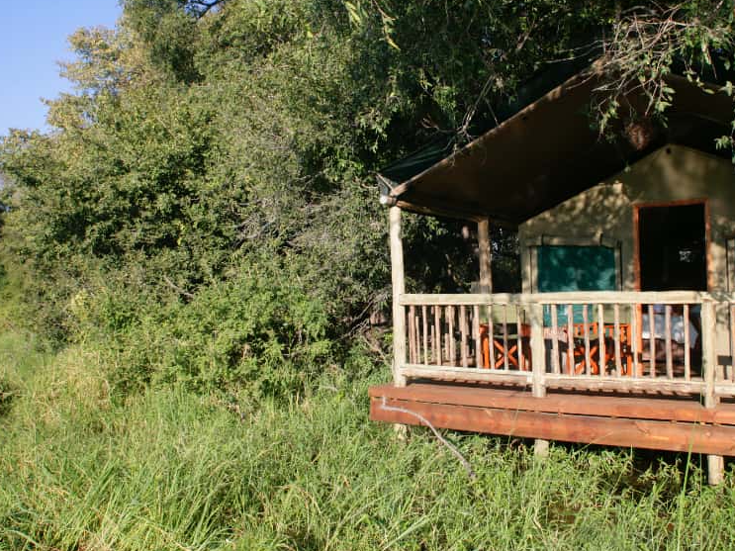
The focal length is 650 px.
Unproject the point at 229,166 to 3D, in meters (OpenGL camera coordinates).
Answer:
(-2.26, 1.80, -11.21)

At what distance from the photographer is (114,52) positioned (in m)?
22.4

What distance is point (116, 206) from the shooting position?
1179 centimetres

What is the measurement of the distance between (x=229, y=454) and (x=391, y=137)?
5.76 meters

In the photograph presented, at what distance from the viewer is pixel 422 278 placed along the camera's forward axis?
1135 centimetres

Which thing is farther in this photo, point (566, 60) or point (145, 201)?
point (145, 201)

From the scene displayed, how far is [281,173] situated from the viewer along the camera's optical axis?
1005 cm

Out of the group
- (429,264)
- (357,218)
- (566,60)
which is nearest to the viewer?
(566,60)

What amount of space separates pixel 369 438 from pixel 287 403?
2050 mm

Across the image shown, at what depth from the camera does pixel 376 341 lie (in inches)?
411

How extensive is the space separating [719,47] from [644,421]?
2.98 m

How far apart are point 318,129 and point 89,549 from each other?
6435mm

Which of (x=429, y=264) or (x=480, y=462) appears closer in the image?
(x=480, y=462)

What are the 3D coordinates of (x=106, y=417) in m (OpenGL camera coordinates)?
(-2.83, -1.56, -7.51)

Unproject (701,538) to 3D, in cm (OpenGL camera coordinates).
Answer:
(207, -163, -383)

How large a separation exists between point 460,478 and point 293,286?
4.69 metres

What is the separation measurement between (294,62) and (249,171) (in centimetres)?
191

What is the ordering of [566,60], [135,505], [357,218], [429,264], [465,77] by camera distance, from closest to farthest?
[135,505]
[566,60]
[465,77]
[357,218]
[429,264]

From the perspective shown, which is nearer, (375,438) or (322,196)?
(375,438)

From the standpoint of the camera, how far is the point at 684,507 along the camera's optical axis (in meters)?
4.20

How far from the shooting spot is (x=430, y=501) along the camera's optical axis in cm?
464

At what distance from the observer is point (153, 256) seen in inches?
469

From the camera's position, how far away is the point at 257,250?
10.9 meters
